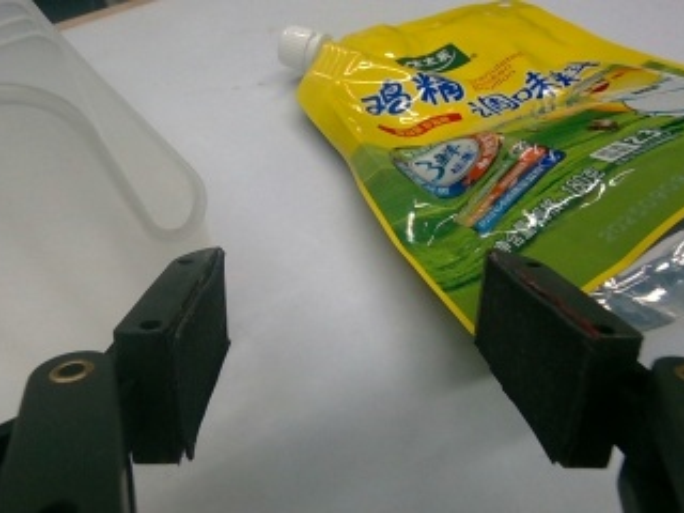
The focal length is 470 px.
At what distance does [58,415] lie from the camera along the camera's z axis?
0.055m

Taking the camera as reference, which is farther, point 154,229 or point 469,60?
point 469,60

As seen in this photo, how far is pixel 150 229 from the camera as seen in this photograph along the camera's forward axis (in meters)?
0.174

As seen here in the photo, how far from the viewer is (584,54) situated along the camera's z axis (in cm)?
22.1

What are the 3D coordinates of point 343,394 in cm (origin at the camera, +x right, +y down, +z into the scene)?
(0.0, 3.7, 12.4)

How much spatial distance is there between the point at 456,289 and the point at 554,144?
58 mm

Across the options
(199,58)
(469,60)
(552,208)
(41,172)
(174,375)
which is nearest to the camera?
(174,375)

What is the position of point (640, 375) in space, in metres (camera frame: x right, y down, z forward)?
(0.042, 0.017, 0.069)

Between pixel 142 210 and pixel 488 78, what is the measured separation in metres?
0.166

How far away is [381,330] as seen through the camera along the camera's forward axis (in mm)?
137

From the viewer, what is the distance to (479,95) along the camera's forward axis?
0.698 ft

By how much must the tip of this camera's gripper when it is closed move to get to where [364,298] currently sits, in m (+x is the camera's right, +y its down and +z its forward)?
(0.006, 0.005, 0.032)

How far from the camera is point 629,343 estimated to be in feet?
0.222

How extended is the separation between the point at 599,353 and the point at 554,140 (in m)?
0.096

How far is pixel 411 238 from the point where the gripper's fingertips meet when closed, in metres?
0.035

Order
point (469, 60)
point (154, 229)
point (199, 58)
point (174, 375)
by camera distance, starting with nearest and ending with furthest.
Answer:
point (174, 375)
point (154, 229)
point (469, 60)
point (199, 58)

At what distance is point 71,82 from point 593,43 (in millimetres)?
283

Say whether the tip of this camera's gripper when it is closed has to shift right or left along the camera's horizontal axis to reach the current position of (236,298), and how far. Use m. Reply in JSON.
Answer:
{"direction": "left", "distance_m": 0.036}

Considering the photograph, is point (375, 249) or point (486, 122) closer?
point (375, 249)

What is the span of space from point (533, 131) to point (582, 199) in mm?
43

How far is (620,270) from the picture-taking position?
0.107 meters

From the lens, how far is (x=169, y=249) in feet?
0.547

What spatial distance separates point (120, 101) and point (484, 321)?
9.12 inches

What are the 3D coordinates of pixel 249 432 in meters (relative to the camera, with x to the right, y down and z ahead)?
(-0.024, 0.046, 0.118)

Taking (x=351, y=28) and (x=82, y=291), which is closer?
(x=82, y=291)

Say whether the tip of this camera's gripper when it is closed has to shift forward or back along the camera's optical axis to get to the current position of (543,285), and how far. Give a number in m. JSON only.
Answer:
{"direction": "back", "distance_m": 0.031}

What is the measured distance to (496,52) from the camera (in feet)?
0.750
